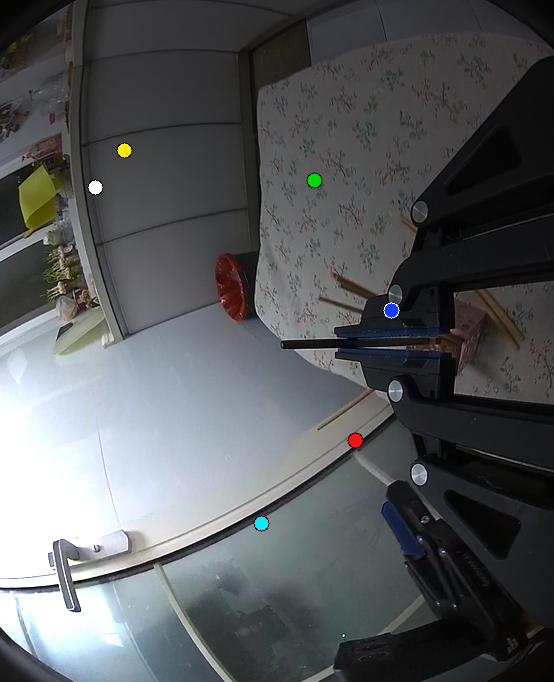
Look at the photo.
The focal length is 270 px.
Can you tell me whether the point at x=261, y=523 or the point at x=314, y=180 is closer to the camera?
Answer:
the point at x=261, y=523
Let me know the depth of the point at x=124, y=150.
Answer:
0.649 m
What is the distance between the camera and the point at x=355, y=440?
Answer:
0.417 m
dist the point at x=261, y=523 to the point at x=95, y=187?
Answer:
1.070 m
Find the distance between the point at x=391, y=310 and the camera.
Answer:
0.085 m
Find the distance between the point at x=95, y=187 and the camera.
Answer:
0.659 m
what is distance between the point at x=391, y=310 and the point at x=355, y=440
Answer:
0.388 m
